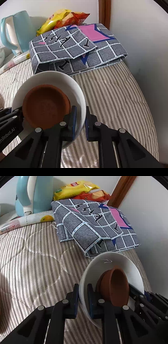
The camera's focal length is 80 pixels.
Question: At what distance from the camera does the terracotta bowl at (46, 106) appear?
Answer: approx. 111 millimetres

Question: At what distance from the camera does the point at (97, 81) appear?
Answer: approx. 184 millimetres

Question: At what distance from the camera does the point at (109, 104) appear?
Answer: approx. 153 millimetres

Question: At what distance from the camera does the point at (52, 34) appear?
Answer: approx. 200 millimetres

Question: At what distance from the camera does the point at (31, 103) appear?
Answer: approx. 102 millimetres

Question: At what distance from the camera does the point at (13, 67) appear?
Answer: approx. 230 millimetres

